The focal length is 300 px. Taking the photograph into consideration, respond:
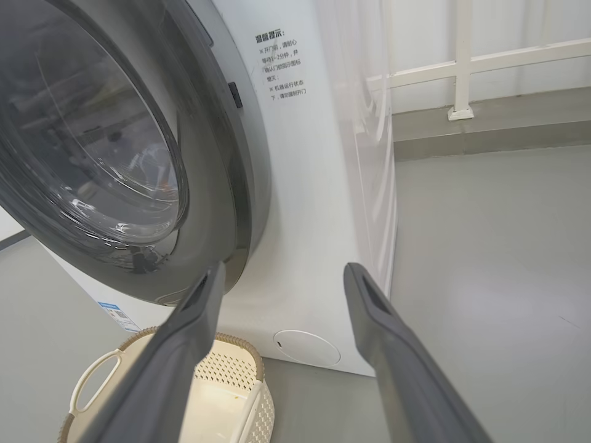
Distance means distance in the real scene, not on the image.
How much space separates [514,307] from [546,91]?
2.552 feet

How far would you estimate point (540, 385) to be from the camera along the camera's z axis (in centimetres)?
40.1

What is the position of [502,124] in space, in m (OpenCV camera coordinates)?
(0.567, -0.267, 0.846)

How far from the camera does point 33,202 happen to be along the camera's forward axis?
1.279ft

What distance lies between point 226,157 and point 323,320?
0.248m

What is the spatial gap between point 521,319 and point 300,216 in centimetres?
43.1

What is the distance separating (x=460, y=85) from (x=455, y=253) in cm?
52.1

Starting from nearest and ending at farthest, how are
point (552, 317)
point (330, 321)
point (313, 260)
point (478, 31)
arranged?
1. point (313, 260)
2. point (330, 321)
3. point (552, 317)
4. point (478, 31)

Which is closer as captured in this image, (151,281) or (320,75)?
(320,75)

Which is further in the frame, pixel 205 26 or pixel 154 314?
pixel 154 314

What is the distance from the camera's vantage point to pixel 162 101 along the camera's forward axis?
20.6 centimetres

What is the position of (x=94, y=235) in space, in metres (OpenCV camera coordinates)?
(-0.280, 0.020, 0.397)

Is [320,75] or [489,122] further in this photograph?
[489,122]

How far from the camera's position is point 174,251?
0.332 metres

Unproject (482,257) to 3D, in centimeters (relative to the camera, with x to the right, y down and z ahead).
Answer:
(36.5, 7.0, 60.4)

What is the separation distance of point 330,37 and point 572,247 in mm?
632

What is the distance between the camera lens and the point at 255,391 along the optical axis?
1.153 feet

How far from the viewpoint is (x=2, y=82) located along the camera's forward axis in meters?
0.310

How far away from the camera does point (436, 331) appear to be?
50.0cm

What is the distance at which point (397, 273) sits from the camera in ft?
2.016

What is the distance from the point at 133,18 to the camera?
7.06 inches

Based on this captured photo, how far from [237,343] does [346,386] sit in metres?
0.182

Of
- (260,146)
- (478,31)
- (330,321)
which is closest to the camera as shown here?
(260,146)
